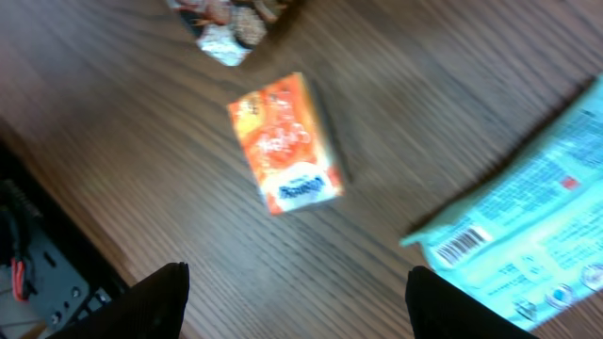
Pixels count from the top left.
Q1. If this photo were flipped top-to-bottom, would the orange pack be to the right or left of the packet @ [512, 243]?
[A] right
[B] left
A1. [B] left

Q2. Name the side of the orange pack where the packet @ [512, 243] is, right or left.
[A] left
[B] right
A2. [B] right

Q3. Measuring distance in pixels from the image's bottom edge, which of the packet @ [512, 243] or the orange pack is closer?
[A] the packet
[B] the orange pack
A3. [A] the packet

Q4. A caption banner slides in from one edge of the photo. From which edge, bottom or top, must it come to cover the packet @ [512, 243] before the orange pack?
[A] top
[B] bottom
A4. [B] bottom

